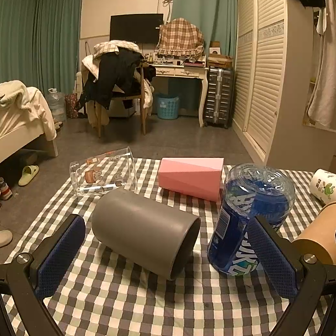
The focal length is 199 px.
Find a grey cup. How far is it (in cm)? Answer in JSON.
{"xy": [145, 231], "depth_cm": 16.8}
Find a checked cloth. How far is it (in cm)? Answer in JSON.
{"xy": [160, 310], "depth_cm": 14.7}
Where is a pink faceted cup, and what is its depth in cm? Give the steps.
Position in the image: (191, 178)
Edge pixels: (187, 195), (192, 157)
Size in pixels = √((192 - 187)² + (195 - 157)²) = 38 px
Actual size ≈ 5.8 cm
Distance = focal length · actual size / size in pixels = 199 · 5.8 / 38 = 30.4 cm
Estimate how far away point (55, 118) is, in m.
2.303
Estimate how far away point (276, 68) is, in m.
1.171
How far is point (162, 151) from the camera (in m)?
1.695
